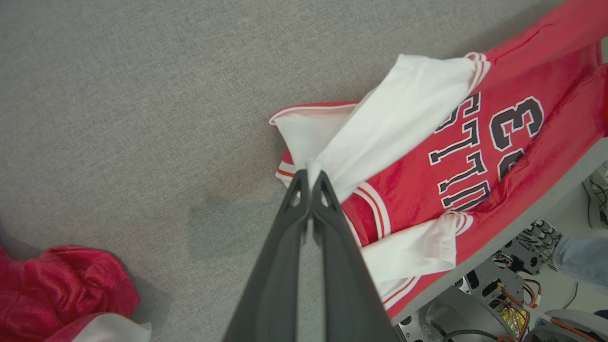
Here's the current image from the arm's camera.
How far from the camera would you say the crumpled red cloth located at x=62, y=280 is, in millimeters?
I'd estimate 154 mm.
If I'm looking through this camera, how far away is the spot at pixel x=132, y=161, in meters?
Roughly 0.184 m.
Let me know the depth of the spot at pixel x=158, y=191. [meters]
Around 0.188 m.
